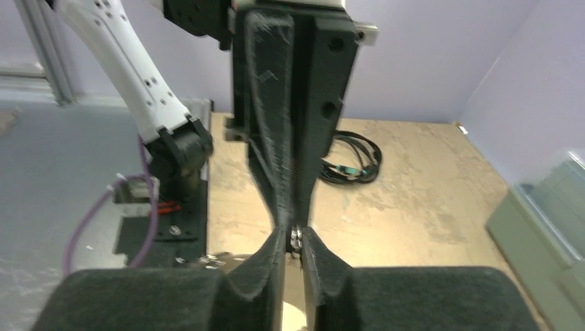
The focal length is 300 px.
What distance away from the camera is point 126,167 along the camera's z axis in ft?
1.788

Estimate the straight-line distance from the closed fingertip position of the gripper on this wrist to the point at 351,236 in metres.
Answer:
0.411

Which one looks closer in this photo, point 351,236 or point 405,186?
point 351,236

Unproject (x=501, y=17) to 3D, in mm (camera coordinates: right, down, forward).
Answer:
(496, -368, 719)

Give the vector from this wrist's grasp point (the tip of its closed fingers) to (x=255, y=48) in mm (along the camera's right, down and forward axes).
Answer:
(-18, -94, -2)

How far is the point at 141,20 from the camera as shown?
1.917 ft

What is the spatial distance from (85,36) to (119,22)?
4.3cm

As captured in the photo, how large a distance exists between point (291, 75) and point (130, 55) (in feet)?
1.067

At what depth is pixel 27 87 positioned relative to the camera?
2.115 ft

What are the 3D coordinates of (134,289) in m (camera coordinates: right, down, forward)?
(-0.018, 0.013, 0.032)

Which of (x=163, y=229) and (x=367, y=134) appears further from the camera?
(x=367, y=134)

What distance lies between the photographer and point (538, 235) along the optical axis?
488mm

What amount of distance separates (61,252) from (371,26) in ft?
1.611

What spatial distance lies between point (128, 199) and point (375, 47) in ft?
2.027

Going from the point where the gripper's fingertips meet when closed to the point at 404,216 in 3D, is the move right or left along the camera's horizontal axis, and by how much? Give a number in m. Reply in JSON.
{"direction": "right", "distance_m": 0.214}

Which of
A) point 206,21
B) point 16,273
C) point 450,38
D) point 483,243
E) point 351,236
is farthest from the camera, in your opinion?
point 450,38

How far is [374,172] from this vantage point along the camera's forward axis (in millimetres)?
649

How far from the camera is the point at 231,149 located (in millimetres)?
643

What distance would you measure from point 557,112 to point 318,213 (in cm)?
58.3

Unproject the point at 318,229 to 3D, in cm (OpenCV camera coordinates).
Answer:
(3.7, 10.8, 53.3)

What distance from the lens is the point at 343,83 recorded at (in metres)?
0.158

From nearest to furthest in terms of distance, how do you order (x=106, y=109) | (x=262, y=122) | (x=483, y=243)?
(x=262, y=122) → (x=483, y=243) → (x=106, y=109)

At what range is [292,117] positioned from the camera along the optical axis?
165 millimetres

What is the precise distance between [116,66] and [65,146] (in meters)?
0.278

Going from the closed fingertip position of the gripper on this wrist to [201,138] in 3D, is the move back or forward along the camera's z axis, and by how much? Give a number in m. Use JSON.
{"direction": "forward", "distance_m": 0.301}

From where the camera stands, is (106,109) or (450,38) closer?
(106,109)

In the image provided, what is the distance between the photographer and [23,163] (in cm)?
50.9
